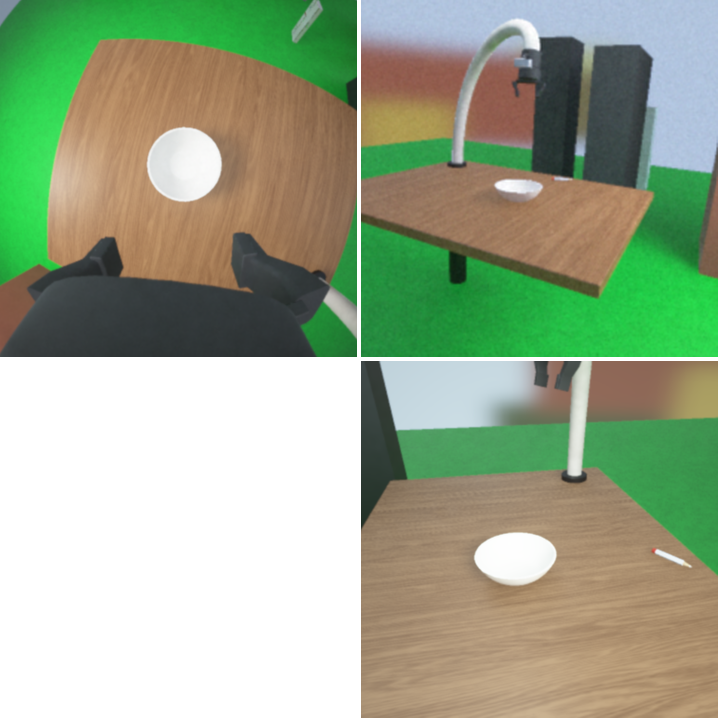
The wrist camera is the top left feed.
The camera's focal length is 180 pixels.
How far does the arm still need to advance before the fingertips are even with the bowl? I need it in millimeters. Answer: Approx. 339mm.
